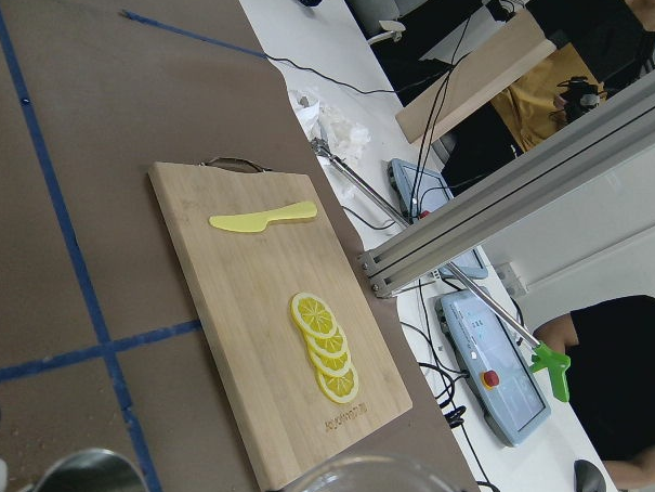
The spot at (60, 345) closer than the spot at (594, 9)? True or false?
true

Need depth of the spot at (524, 179) from the camera. In cm, please. No need to be exact.
55

From the camera's viewpoint, is the spot at (383, 231) closer in than the spot at (127, 296)? True or false?
false

Please give distance of the spot at (384, 230) from the spot at (60, 345). In cm, please. No need to be exact.
73

What's the distance from my viewpoint to the spot at (578, 439)? In cm, please. No need to be exact.
117

